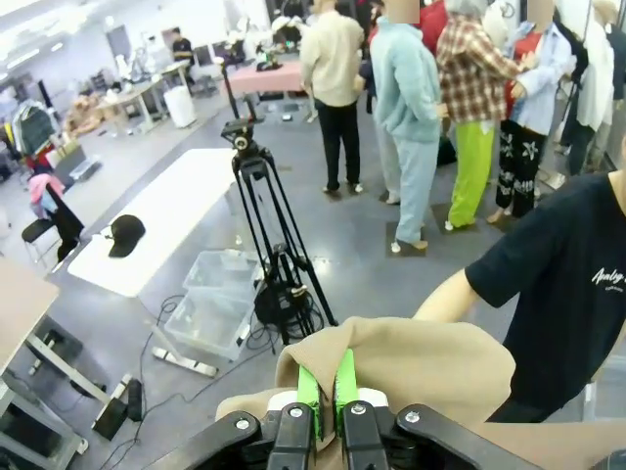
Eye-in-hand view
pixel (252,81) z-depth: 3.87 m
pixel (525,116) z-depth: 1.76 m
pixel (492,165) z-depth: 2.95 m
